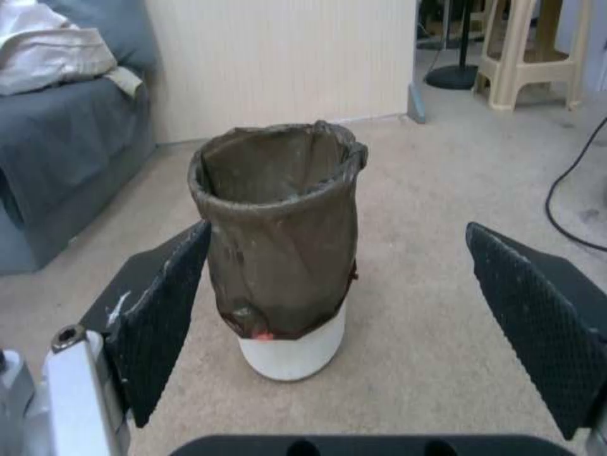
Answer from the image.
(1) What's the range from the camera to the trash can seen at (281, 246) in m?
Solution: 0.377
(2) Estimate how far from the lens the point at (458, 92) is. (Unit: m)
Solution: 1.667
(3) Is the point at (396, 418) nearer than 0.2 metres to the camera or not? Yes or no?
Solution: No
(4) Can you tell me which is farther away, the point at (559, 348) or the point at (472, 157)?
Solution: point at (472, 157)
